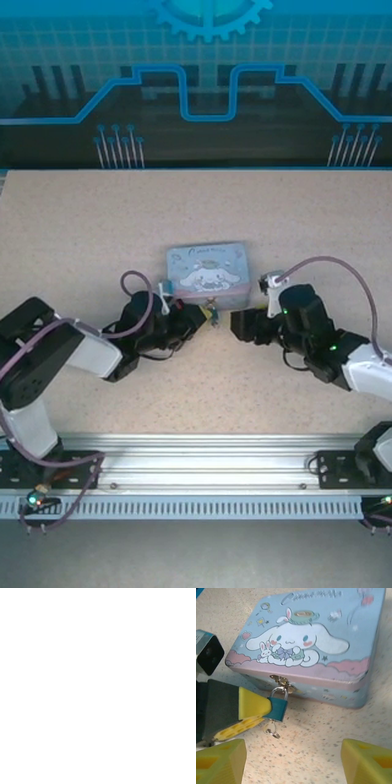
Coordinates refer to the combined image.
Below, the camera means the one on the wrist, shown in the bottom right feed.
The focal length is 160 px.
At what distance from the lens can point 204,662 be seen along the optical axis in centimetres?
18.2

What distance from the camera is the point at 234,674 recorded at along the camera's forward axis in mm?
307

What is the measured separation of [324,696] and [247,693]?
0.279 ft

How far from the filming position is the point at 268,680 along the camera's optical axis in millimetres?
199

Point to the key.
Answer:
[271, 730]

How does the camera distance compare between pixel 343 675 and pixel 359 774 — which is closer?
pixel 359 774

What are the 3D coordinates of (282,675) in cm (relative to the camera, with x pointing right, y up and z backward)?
(-1.2, 1.1, -16.5)

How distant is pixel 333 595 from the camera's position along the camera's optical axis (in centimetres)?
18.5

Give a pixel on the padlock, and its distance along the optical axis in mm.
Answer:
(278, 707), 178 mm

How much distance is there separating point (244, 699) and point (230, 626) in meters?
0.30

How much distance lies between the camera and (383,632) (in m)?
0.23

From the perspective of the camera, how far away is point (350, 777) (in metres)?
0.08

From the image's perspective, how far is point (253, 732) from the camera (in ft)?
0.76

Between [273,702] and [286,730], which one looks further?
[286,730]

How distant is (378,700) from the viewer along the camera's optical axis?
7.48 inches

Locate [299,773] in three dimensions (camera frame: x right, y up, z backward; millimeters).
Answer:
(6, -102, -186)

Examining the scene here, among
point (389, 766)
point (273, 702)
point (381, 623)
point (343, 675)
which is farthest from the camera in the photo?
point (381, 623)

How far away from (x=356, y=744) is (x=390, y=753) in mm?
15

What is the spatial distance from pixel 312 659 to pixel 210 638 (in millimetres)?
121
